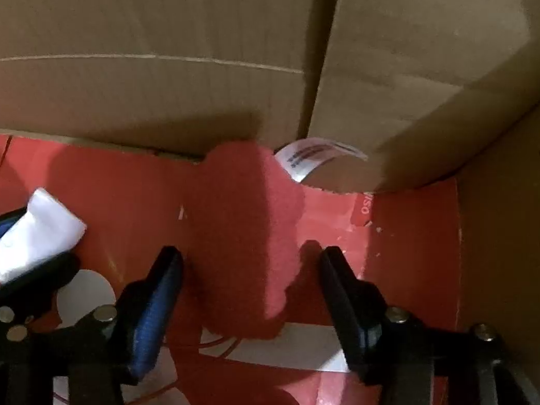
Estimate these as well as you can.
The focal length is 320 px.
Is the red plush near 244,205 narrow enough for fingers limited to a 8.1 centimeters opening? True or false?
true

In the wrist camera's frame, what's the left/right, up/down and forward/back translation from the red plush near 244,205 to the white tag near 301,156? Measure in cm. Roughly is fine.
right: 2 centimeters, up: 2 centimeters, forward: 1 centimeter

